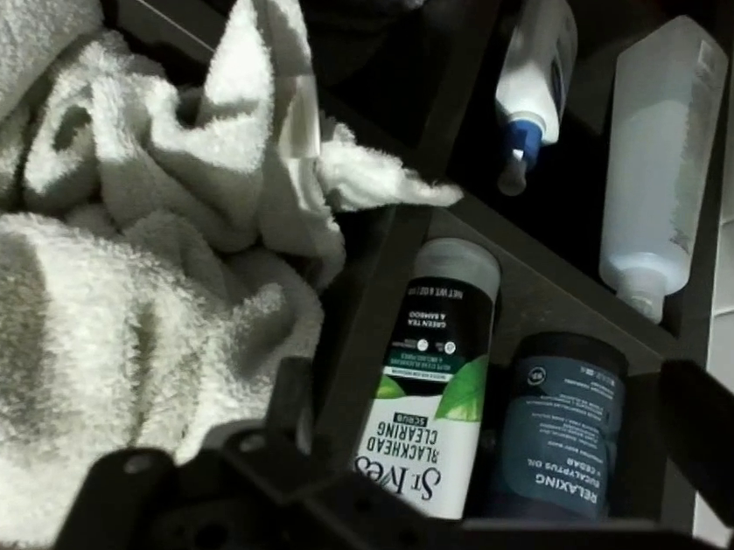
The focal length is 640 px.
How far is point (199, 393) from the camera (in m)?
0.223
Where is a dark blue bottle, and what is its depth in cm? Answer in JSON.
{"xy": [560, 421], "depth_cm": 34.8}
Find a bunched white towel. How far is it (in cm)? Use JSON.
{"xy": [61, 306], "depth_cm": 19.7}
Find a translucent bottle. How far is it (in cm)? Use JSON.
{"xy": [665, 166], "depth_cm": 39.6}
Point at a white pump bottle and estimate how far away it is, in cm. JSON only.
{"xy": [538, 71], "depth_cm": 42.4}
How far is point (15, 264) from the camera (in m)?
0.198
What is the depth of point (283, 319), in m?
0.256
